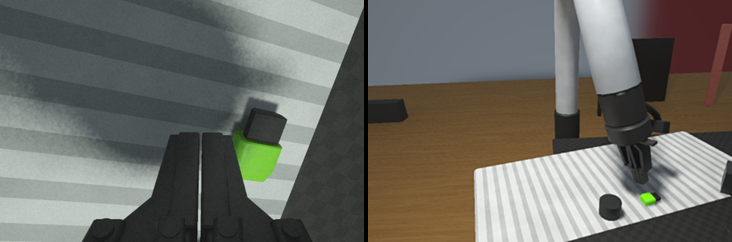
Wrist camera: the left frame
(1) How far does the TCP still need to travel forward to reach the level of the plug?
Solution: 1.5 centimeters.
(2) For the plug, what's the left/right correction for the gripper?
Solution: Right 2.6 centimeters.
